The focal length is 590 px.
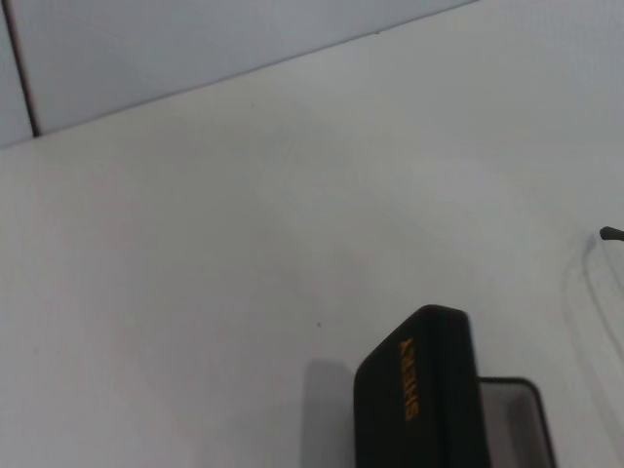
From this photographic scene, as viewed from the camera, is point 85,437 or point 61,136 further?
point 61,136

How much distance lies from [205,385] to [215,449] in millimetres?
32

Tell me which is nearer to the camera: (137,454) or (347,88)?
(137,454)

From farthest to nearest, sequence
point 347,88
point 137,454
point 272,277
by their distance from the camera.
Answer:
point 347,88
point 272,277
point 137,454

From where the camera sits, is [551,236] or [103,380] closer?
[103,380]

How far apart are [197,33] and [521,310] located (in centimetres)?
25.6

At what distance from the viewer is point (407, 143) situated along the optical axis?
0.406m

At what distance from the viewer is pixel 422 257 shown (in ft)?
1.162

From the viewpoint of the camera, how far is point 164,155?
378mm

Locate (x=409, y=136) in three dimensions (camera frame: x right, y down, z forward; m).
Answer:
(0.072, -0.069, 0.408)

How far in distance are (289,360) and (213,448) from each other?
0.057 meters

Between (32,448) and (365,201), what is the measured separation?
0.225 meters

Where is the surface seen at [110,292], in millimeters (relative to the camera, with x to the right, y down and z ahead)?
(-105, 30, 321)

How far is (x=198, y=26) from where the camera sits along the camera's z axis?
0.369 metres

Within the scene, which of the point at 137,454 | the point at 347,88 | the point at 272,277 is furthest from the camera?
the point at 347,88

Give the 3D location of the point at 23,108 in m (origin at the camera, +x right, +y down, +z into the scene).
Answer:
(-0.166, -0.076, 0.353)

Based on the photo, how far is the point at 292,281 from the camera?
0.337 metres

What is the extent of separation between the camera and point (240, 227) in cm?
35.4

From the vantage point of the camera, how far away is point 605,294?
0.354 metres

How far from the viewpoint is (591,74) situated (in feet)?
1.518

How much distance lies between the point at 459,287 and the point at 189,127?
0.657ft

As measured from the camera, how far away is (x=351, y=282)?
340 millimetres

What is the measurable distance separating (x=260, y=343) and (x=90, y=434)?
9.1cm
